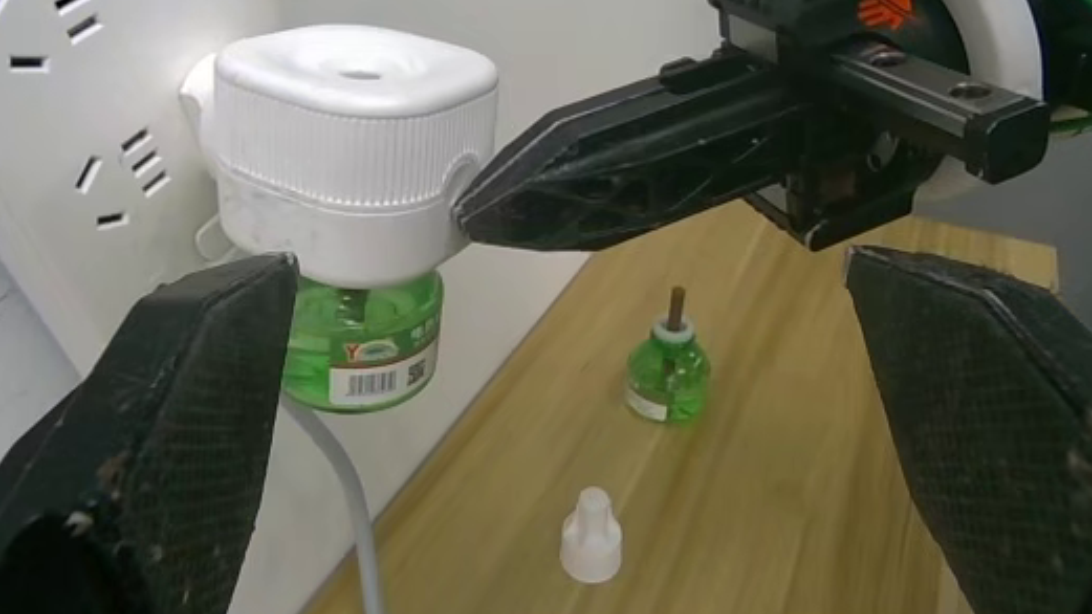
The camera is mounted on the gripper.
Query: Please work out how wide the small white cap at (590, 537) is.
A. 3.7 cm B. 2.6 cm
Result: B
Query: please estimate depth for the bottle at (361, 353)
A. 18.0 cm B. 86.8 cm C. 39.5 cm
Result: A
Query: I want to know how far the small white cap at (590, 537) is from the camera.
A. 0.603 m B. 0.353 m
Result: B
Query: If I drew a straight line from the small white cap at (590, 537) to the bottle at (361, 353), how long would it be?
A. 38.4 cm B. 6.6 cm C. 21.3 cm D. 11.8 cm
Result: C
